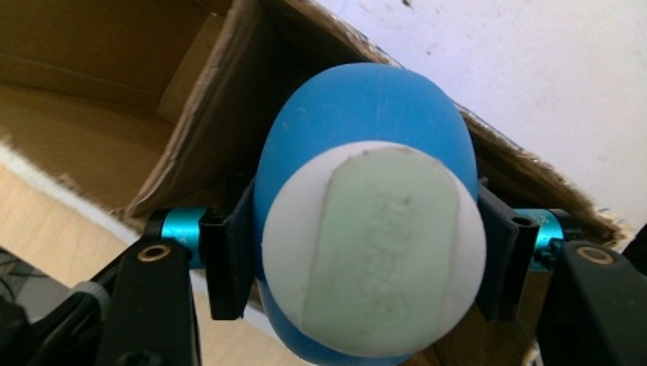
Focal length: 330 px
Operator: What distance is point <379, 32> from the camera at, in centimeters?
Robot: 26.1 cm
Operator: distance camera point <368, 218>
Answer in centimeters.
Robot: 6.1 cm
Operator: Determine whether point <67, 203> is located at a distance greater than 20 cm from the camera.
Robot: yes
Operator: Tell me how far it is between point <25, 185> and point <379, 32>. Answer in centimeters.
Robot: 35.4 cm
